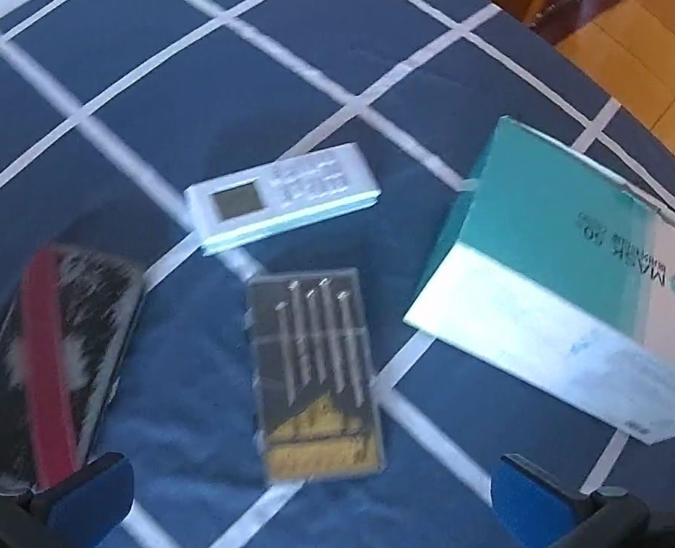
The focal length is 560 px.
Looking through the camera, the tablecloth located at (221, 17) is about 45 cm away.
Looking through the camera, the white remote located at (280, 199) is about 35 cm away.
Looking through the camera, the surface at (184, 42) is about 43 cm away.
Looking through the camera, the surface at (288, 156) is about 38 cm away.
